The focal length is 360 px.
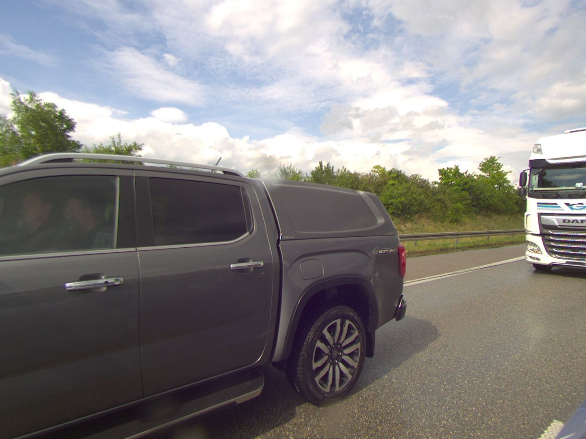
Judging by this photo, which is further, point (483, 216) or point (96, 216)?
point (483, 216)

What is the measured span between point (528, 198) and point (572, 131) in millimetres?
1991

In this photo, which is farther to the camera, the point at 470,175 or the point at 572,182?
the point at 470,175

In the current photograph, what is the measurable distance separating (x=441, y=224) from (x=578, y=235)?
837 inches

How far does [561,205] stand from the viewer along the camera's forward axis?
927cm

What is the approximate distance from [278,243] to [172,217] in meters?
0.76

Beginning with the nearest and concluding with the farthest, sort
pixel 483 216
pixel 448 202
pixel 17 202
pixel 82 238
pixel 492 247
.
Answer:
pixel 17 202 < pixel 82 238 < pixel 492 247 < pixel 448 202 < pixel 483 216

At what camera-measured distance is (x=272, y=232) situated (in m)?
2.67

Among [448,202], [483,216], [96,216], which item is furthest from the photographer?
[483,216]

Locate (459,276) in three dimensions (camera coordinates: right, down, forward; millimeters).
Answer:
(4163, 1380, 8967)

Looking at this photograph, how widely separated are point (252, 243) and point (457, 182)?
129 feet

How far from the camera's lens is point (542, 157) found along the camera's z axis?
969 centimetres

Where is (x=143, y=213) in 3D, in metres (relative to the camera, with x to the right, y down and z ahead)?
(-0.88, -0.03, 2.18)

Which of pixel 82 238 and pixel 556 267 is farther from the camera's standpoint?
pixel 556 267

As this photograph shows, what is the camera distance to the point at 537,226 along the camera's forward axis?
31.9ft

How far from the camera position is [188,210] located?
250 cm

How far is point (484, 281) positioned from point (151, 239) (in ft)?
27.5

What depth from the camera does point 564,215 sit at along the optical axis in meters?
9.22

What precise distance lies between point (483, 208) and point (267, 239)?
41.8 m

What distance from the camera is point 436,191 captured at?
32701 mm

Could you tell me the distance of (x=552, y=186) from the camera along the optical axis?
9.55 meters

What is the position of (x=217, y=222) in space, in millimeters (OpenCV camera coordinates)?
(-488, 20, 2375)

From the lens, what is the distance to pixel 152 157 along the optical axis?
7.75 ft
